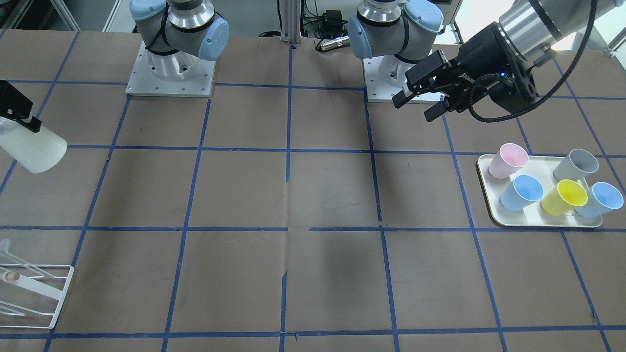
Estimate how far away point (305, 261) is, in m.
0.81
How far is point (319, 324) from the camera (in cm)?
74.4
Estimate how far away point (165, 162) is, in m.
0.93
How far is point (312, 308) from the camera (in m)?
0.76
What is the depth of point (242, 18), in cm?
229.6
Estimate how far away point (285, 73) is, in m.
1.11
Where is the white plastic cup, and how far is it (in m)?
(39, 152), 0.572 m
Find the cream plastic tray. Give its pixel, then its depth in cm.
(543, 168), 97.3 cm
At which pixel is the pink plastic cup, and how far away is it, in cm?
(511, 157), 93.6 cm
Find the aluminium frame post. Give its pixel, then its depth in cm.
(290, 10), 109.3 cm
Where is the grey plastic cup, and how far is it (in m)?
(579, 163), 0.931 m
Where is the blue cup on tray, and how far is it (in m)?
(524, 190), 0.896 m
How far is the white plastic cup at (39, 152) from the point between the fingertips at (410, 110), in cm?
63.0
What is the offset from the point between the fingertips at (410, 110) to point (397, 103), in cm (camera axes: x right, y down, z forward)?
-3.1, -0.3, -4.0
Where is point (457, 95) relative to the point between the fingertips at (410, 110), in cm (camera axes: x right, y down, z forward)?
6.3, -1.5, -4.3
